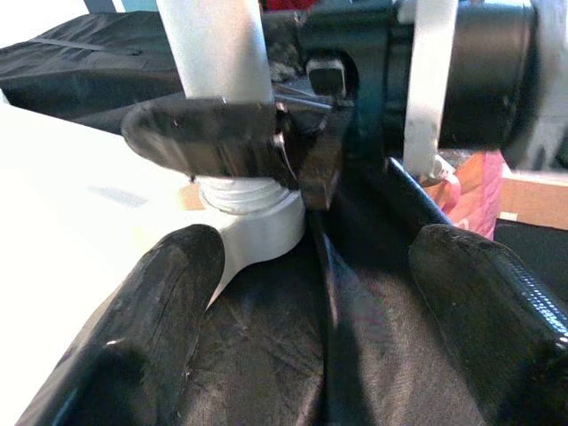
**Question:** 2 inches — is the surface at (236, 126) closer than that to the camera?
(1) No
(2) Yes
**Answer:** 1

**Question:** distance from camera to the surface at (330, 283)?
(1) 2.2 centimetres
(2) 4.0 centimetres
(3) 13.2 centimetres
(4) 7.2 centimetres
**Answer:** 3

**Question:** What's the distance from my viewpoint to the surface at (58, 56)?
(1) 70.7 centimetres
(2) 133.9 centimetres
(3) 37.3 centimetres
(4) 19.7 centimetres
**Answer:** 3

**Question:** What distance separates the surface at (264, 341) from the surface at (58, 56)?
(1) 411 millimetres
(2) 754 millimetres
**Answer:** 1

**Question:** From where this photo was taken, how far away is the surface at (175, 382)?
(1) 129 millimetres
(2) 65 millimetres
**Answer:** 2

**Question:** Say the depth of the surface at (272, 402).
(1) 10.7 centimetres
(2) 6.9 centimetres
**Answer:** 1

